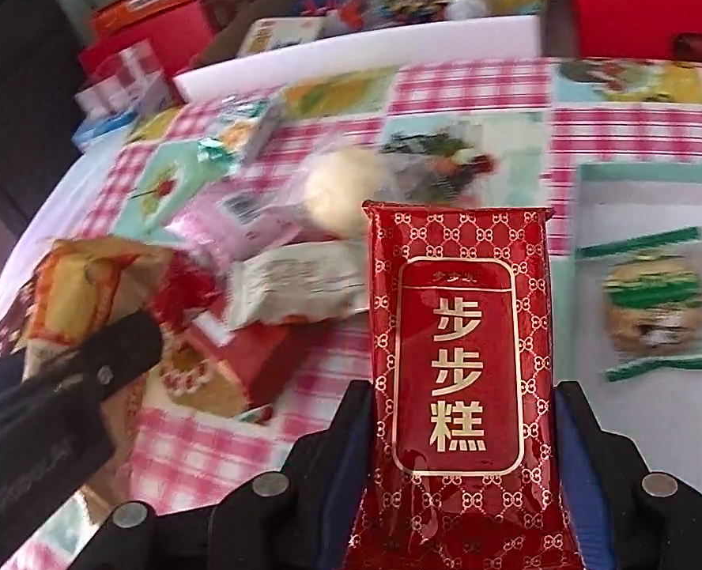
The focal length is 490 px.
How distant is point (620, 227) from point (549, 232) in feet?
0.14

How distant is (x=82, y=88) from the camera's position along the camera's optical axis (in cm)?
60.4

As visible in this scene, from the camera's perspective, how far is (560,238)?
25.7 centimetres

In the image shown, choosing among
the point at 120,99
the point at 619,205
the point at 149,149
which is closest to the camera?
the point at 619,205

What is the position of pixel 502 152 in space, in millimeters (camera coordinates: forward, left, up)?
(305, -99, 89)

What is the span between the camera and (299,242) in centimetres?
31.1

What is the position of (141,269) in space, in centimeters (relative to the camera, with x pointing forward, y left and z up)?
(15.6, 7.2, 0.5)

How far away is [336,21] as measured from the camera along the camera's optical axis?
576 millimetres

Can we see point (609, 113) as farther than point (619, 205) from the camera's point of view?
Yes

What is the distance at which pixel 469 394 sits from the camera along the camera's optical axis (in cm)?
11.4

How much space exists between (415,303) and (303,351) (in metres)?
0.14

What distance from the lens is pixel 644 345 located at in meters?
0.18

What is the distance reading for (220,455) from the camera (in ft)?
0.82

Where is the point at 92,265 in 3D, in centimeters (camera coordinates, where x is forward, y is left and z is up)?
(14.6, 8.7, 0.5)

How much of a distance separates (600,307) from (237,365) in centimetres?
18.8

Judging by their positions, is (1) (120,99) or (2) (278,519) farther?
(1) (120,99)

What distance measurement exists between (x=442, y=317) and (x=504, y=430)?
1.32 inches

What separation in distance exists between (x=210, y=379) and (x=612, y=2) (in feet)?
1.49

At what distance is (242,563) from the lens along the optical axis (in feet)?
0.21

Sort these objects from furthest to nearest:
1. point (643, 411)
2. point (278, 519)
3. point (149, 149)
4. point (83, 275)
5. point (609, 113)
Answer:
point (149, 149), point (609, 113), point (643, 411), point (83, 275), point (278, 519)

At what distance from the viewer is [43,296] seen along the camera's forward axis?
145mm

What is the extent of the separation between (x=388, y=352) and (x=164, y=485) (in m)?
0.20

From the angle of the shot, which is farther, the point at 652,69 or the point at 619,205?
the point at 652,69
